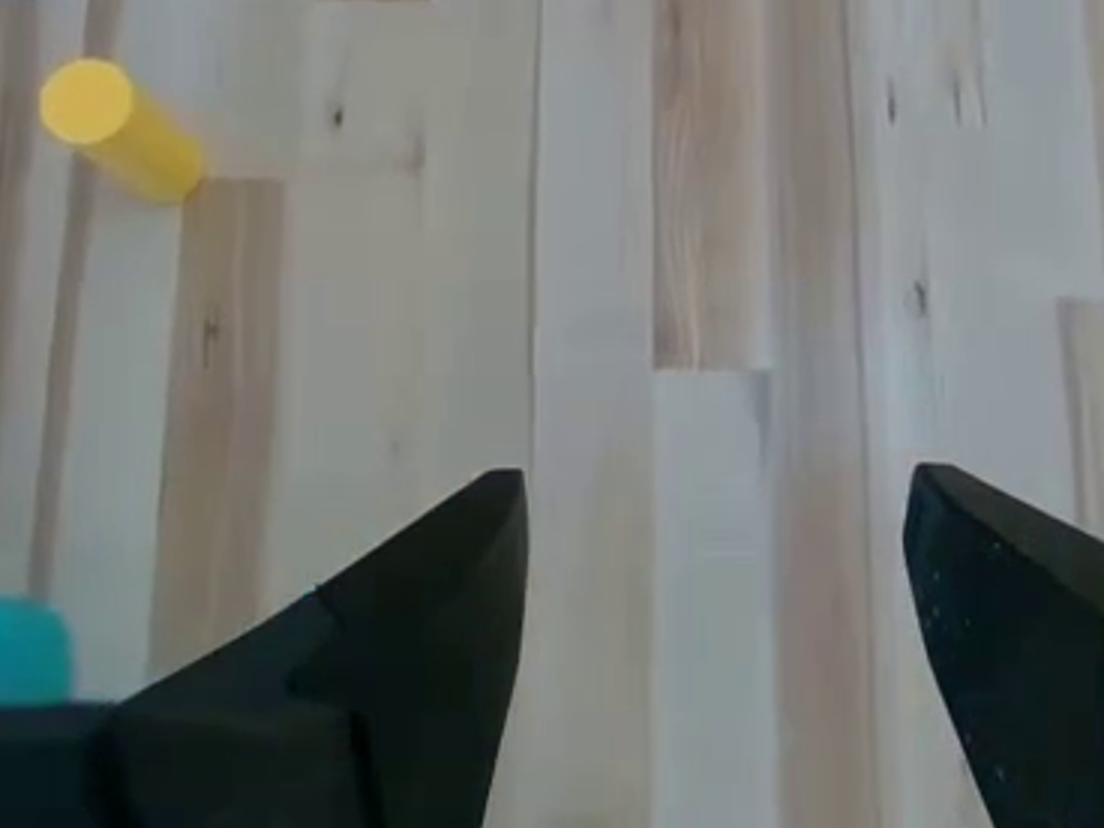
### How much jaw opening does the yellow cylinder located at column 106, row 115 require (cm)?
~2.8 centimeters

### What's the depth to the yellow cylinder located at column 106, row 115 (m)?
~0.308 meters

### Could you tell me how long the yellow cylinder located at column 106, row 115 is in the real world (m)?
~0.062 meters

